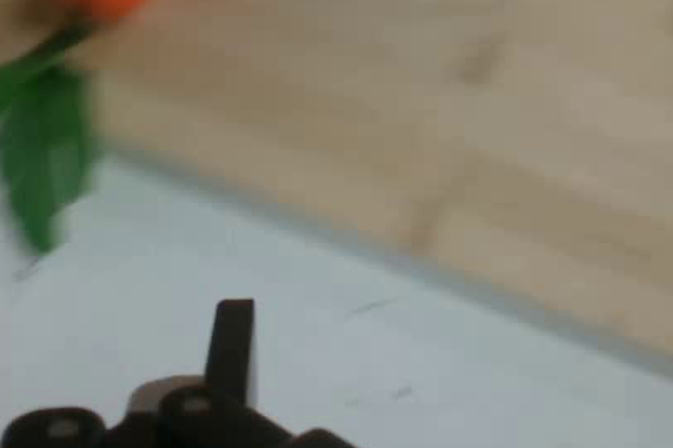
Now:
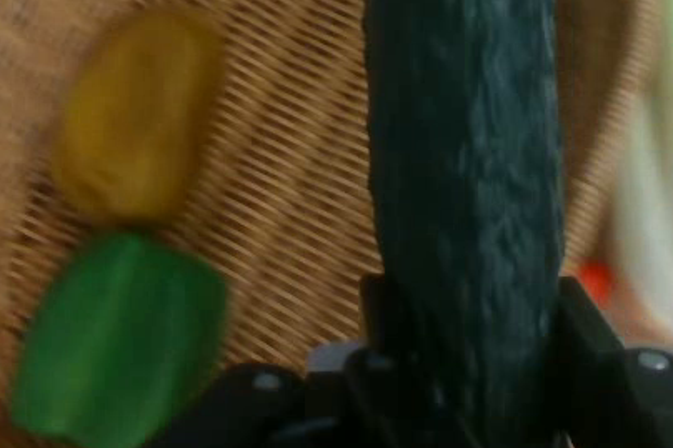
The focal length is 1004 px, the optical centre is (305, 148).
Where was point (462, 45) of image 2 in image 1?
out of view
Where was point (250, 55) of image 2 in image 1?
out of view
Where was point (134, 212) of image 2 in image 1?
out of view
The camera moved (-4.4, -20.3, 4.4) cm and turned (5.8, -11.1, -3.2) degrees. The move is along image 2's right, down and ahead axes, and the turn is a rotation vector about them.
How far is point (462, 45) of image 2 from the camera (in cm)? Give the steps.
In image 1: out of view, so can't triangulate
Depth by eye ≈ 14.0 cm
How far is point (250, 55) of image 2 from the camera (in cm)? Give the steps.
In image 1: out of view, so can't triangulate
Depth by eye ≈ 42.2 cm
